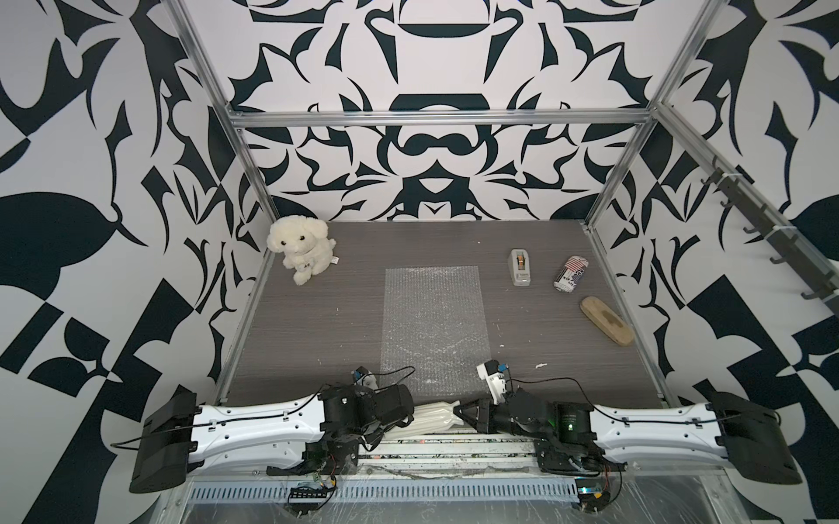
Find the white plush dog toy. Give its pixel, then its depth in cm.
(309, 250), 98.9 cm
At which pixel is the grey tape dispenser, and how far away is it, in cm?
(520, 260), 105.5 cm
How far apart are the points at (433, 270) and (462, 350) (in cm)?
28.1
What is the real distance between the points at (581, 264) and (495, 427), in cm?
62.2
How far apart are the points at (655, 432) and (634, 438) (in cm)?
3.5
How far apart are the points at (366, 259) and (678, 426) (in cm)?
87.6
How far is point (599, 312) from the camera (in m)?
0.960
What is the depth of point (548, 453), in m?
0.756
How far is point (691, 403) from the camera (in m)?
0.826
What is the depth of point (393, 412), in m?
0.576
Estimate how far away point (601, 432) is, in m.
0.566
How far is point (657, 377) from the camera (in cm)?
92.7
